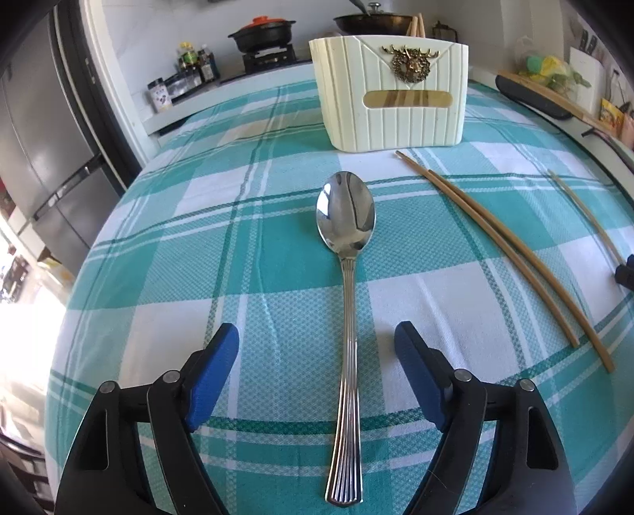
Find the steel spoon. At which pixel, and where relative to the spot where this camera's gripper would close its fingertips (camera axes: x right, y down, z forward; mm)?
(347, 246), offset (20, -45, 22)

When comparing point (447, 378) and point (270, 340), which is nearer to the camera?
point (447, 378)

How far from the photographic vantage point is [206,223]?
0.202 m

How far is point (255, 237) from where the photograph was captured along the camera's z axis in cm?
17.9

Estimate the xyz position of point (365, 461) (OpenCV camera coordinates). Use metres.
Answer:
(0.022, 0.089, 0.081)

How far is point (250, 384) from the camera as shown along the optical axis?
4.43 inches

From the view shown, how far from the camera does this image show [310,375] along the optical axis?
0.112 metres

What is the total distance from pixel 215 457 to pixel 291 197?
0.195 meters

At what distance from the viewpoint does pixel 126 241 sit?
8.55 inches

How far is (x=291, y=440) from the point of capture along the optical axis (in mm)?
92

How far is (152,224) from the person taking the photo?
0.734 feet

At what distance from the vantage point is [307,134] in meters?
0.285

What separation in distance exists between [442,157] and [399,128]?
0.054m

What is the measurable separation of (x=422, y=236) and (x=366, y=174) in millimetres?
86

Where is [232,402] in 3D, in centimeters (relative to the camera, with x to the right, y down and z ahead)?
(-4.3, 7.2, 10.7)

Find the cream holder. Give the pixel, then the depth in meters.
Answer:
(390, 91), 0.182 meters

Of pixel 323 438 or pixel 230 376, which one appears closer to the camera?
pixel 323 438

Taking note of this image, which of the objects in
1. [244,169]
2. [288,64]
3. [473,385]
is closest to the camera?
[473,385]

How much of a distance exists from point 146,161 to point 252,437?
0.777 m
